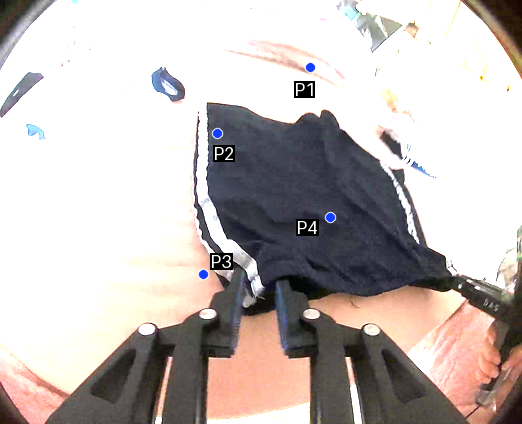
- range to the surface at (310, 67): 56.9 cm
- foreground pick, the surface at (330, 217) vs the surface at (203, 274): The surface at (203, 274)
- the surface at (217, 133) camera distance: 22.3 cm
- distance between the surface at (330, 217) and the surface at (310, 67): 69.9 cm
